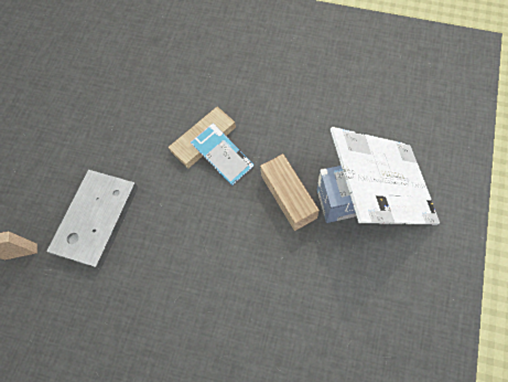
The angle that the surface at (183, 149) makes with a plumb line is 89 degrees.
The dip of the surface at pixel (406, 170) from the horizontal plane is 37 degrees.
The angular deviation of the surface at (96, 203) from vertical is 89 degrees.
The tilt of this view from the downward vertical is 23 degrees.
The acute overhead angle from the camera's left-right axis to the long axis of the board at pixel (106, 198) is 72 degrees.
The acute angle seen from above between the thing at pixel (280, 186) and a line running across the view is 62 degrees.
